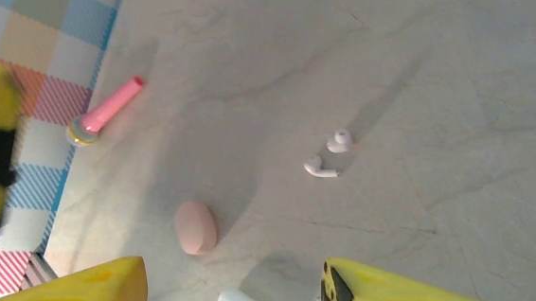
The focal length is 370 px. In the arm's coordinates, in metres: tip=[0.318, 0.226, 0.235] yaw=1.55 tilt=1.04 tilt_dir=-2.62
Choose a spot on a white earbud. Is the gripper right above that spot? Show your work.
White earbud: at (313, 164)
Spot straight below the gripper: (454, 276)
Error right in the image ≈ -0.092 m
Error up in the image ≈ 0.096 m
Image right, in the arm's axes = (cos(yaw), sin(yaw)) = (cos(1.55), sin(1.55)) = (0.021, 1.000)
Image up, in the arm's axes = (-sin(yaw), cos(yaw)) = (-1.000, 0.021)
Move = error right × image right + error up × image up = -0.092 × (0.021, 1.000) + 0.096 × (-1.000, 0.021) = (-0.098, -0.090) m
New position = tip + move = (0.318, 0.226) + (-0.098, -0.090) = (0.220, 0.136) m
Distance to move = √((-0.098)² + (-0.090)²) = 0.133 m
Lined up (within 0.02 m)? 0.133 ≥ 0.02, so no
